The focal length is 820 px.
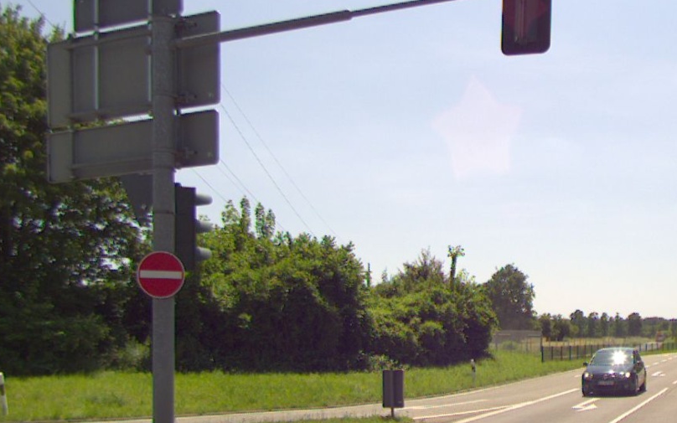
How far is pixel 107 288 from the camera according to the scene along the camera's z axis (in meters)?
32.9

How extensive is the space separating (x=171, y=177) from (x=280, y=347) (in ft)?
66.0

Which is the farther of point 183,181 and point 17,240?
point 17,240

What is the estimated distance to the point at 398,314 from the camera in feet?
119

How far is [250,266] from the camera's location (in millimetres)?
32458

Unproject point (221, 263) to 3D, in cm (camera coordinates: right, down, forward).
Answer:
(-451, 206, 3452)

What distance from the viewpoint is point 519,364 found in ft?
127

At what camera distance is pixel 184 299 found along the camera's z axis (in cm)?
3032

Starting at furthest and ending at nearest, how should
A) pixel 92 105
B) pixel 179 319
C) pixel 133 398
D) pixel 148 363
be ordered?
pixel 179 319, pixel 148 363, pixel 133 398, pixel 92 105

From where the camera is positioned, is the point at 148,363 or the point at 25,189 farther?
the point at 25,189

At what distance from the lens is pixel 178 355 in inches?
1166

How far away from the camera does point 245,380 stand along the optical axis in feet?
82.7

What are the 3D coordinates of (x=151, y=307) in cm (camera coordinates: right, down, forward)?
(-693, 359, 3307)

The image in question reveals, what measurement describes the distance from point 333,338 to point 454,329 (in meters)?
6.00

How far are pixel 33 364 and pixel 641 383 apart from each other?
1919 centimetres

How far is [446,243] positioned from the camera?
40.3m

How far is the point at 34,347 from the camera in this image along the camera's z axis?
1066 inches

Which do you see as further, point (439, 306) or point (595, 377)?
point (439, 306)

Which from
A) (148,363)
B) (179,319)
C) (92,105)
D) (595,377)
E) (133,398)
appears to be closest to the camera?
(92,105)

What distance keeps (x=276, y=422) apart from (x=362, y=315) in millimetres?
20519

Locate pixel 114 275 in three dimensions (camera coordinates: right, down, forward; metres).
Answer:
(-8.78, 2.57, 35.52)

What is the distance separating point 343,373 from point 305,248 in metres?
6.70

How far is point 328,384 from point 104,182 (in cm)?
1131
